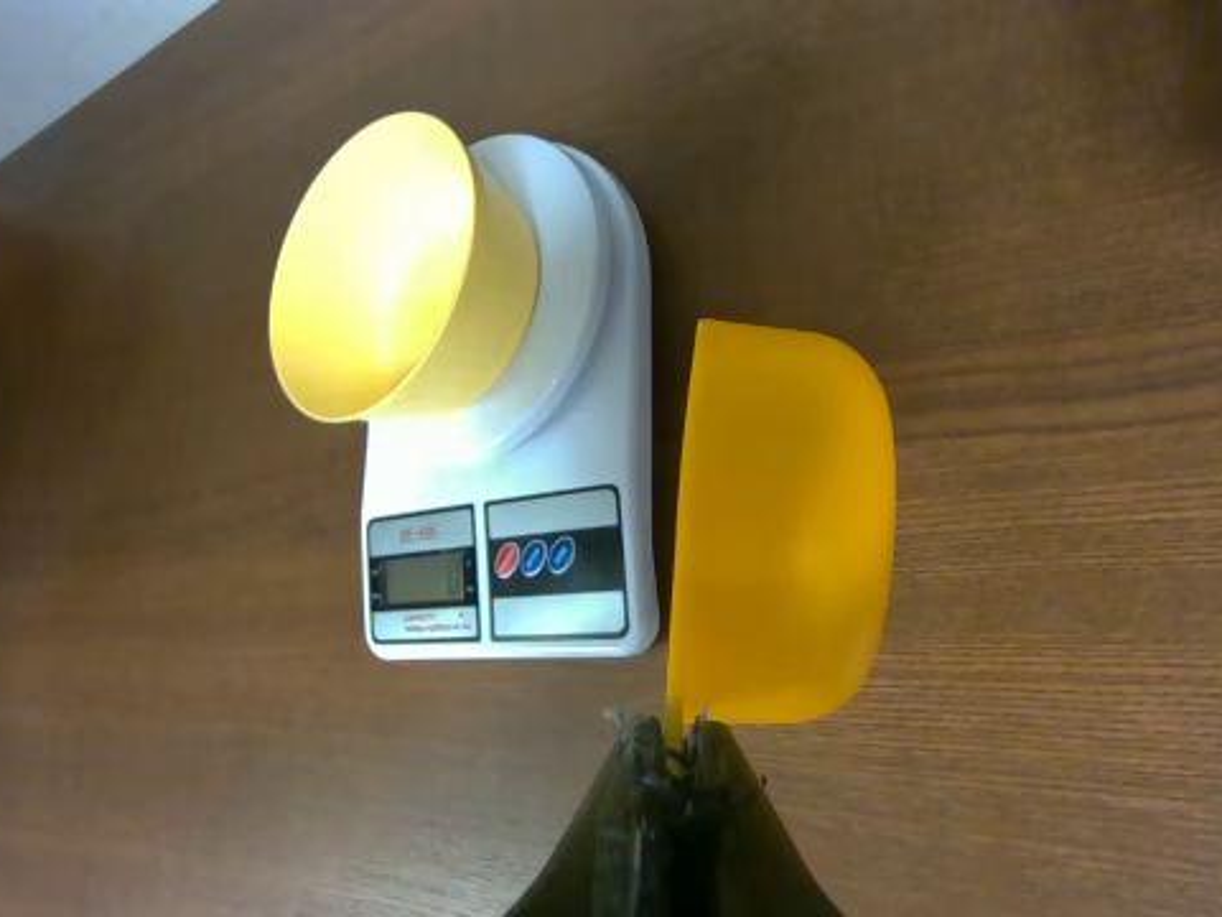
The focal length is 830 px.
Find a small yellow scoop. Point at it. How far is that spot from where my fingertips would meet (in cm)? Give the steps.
Where the fingertips would meet: at (686, 761), depth ≈ 9.5 cm
Small yellow scoop: at (782, 561), depth ≈ 9.8 cm
Ahead = object depth - fingertip depth = 9.8 - 9.5 = 0.3 cm
Right of the fingertips ≈ 1.1 cm
Down from the fingertips ≈ -2.3 cm
Straight-line distance = sqrt(ahead^2 + right^2 + down^2) = sqrt(0.3^2 + 1.1^2 + (-2.3)^2) = 2.6 cm
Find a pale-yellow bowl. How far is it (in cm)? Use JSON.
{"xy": [403, 289], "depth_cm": 35.8}
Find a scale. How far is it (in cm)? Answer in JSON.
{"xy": [505, 487], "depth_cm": 33.1}
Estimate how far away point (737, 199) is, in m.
0.328
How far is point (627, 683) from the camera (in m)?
0.311
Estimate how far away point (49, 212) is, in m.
0.722
